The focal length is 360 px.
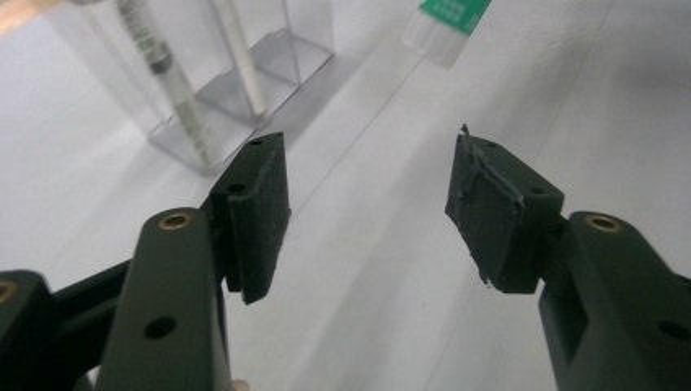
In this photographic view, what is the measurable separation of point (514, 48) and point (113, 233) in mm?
273

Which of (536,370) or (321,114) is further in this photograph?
(321,114)

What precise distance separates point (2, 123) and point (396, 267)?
26.9cm

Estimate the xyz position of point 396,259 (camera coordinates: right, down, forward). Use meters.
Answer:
(0.024, 0.031, 0.169)

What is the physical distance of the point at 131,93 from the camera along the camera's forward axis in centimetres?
17.8

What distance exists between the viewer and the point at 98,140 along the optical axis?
21.8 centimetres

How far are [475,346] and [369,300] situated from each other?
0.157ft

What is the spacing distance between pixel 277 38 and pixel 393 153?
0.290 ft

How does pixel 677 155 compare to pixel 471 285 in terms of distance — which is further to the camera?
pixel 677 155

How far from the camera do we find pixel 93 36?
0.477ft

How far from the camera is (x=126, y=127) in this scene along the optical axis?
222 millimetres

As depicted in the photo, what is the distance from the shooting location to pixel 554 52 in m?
0.238

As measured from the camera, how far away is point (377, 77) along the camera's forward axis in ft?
0.764

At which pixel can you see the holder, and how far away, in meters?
(202, 98), 0.179 meters

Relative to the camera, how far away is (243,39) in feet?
0.551

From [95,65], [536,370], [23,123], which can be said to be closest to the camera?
[536,370]

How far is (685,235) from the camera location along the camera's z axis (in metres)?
0.167

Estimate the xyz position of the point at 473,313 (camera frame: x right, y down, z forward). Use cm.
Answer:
(5.6, 5.2, 15.4)

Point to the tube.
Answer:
(447, 25)
